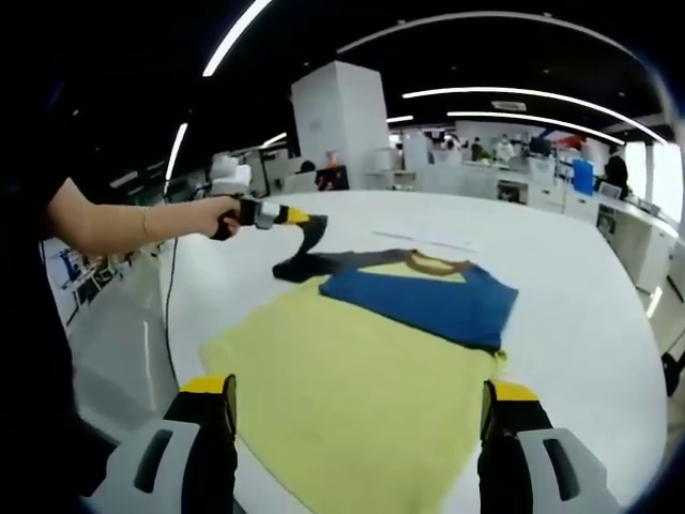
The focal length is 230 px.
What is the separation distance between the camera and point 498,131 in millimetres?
3714

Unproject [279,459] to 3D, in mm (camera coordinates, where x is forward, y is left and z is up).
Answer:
(154, 70, -176)

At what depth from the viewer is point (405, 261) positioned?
0.44 m

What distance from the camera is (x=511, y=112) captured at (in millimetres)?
3293

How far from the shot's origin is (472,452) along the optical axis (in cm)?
13.1

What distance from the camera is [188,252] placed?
835 millimetres

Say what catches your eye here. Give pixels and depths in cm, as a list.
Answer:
- blue sleeve (424,300): 32.7 cm

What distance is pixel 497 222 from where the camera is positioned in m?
0.59

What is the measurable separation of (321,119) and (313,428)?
341.3 centimetres

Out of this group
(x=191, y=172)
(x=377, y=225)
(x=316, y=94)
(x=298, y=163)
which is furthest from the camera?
(x=191, y=172)

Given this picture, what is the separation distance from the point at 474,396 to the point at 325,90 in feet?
11.40

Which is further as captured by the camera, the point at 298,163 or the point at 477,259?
the point at 298,163

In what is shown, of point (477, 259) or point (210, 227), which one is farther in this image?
point (477, 259)

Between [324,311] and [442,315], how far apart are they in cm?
17.4

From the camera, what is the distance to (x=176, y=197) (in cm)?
376.2

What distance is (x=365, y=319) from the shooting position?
31.5cm

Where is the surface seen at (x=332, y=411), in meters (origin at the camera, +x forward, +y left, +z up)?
(0.199, 0.022, -0.139)

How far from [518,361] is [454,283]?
6.97 inches
